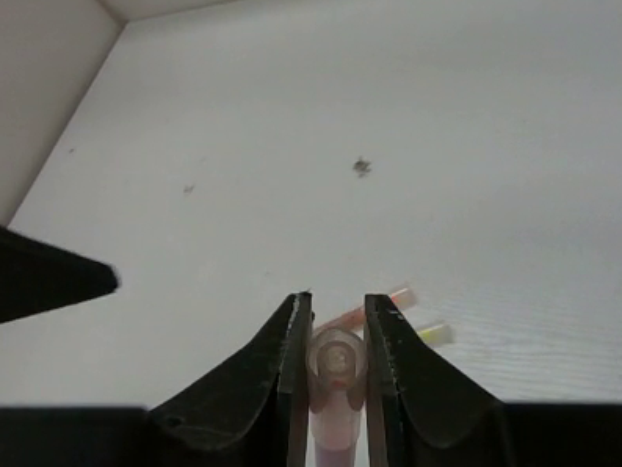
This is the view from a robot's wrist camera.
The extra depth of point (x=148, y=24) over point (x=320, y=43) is 222 mm.
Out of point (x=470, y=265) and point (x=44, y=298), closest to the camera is point (x=44, y=298).
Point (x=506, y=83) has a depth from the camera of 499 mm.
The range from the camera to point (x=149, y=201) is 657 mm.
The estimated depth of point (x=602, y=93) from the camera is 448 mm.
